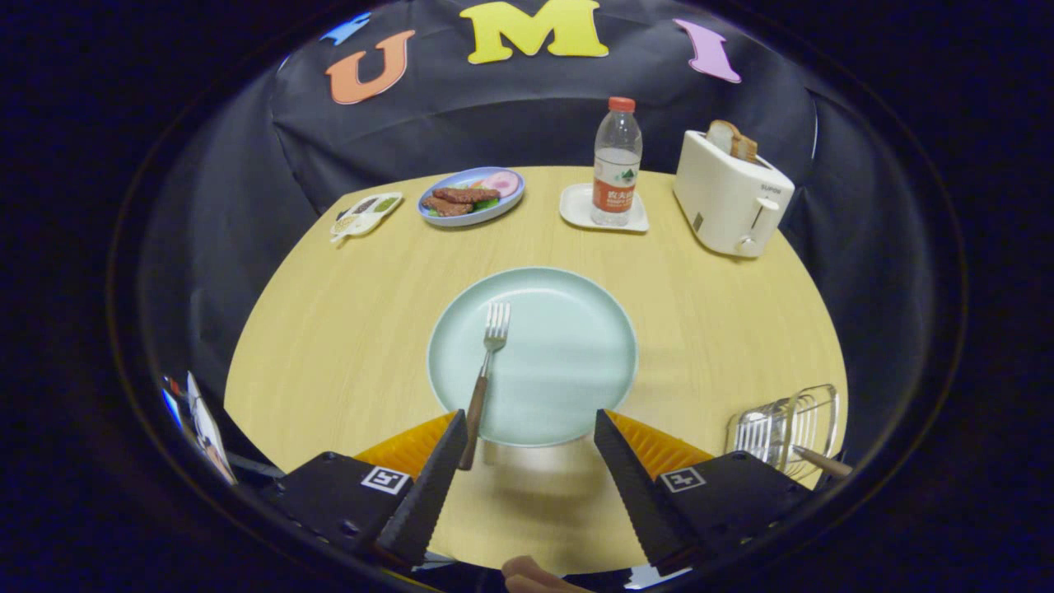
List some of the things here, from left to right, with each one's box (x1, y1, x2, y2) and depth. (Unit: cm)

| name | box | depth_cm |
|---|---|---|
| blue oval plate | [417, 166, 525, 226] | 50.3 |
| brown grilled meat | [422, 193, 473, 217] | 41.5 |
| light green plate | [427, 268, 638, 446] | 26.5 |
| brown grilled meat | [433, 188, 500, 203] | 42.3 |
| fork with brown handle | [459, 302, 511, 470] | 28.8 |
| white square plate | [559, 183, 649, 233] | 43.1 |
| plastic water bottle | [591, 97, 642, 226] | 25.4 |
| white toaster | [674, 130, 795, 258] | 25.4 |

